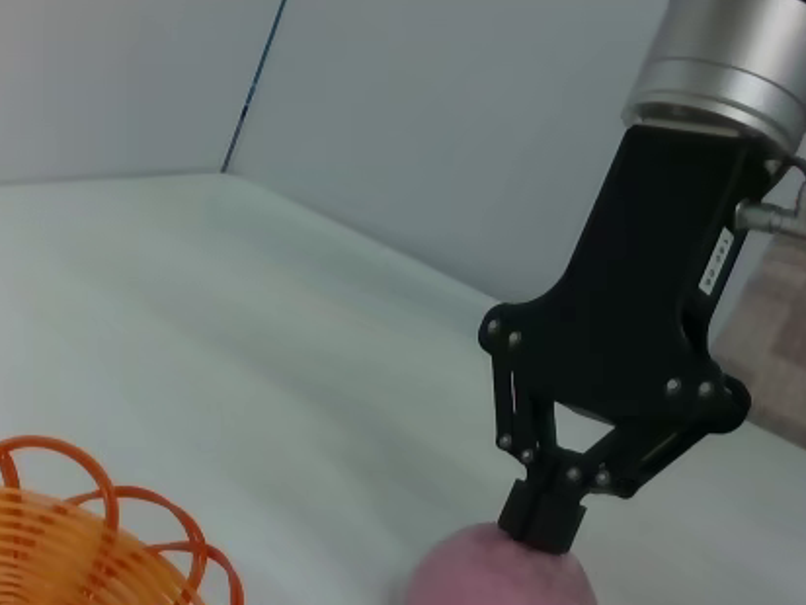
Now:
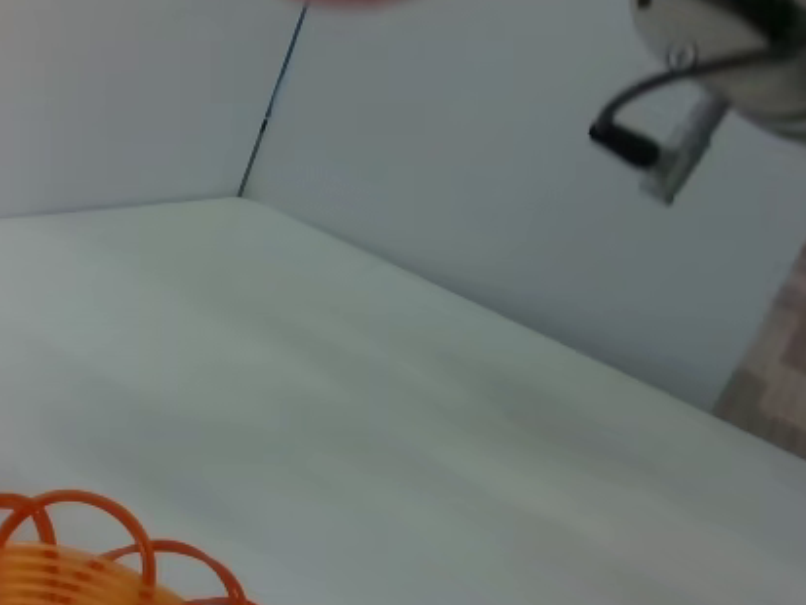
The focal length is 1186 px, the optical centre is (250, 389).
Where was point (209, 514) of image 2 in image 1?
[179, 471]
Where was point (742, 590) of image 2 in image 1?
[707, 556]
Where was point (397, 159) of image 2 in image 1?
[379, 135]
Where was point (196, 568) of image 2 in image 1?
[158, 514]
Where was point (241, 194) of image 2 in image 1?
[225, 170]
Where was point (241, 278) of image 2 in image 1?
[221, 249]
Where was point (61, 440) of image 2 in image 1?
[34, 398]
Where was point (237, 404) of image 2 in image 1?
[211, 369]
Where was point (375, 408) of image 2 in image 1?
[350, 376]
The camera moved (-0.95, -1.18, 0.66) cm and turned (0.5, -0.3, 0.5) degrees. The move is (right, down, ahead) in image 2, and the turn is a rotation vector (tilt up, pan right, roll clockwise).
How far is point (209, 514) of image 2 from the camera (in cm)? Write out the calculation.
In image 1: (179, 471)
Lens distortion: small
Corrected for the turn = (179, 471) rotated by (-0.5, 0.3, -0.5) degrees = (186, 482)
Shift in y = 482 - 514 = -32 px
Pixels from centre = 482 - 389 = 93 px
Depth = (focal length * move down - pixels from centre * move ahead) / shift = (1186 * (-1.18) - 93 * 0.66) / (-32) = (-1399.48 - 61.38) / (-32) = -1460.86 / (-32) = 45.7 cm
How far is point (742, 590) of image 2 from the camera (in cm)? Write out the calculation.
In image 1: (707, 556)
Lens distortion: small
Corrected for the turn = (707, 556) rotated by (-0.5, 0.3, -0.5) degrees = (716, 563)
Shift in y = 563 - 590 = -27 px
Pixels from centre = 563 - 389 = 174 px
Depth = (focal length * move down - pixels from centre * move ahead) / shift = (1186 * (-1.18) - 174 * 0.66) / (-27) = (-1399.48 - 114.84) / (-27) = -1514.32 / (-27) = 56.1 cm
